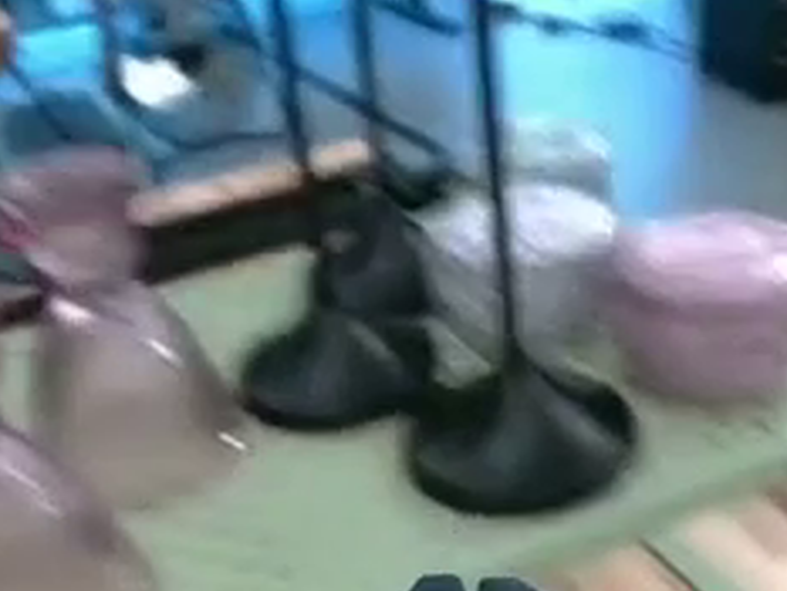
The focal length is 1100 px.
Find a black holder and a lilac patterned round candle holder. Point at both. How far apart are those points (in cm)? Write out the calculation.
Black holder: pixel (518, 437), depth ≈ 30.0 cm
Lilac patterned round candle holder: pixel (714, 298), depth ≈ 30.6 cm
Gap in the image plane ≈ 6.8 cm
Depth gap = 30.6 - 30.0 = 0.6 cm
Total distance = √(gap in the image plane² + depth gap²) = √(6.8² + 0.6²) = 6.8 cm
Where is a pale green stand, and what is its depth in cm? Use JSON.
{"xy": [302, 545], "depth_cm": 29.5}
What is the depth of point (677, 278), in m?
0.31
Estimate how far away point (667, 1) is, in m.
4.08
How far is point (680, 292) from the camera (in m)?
0.31
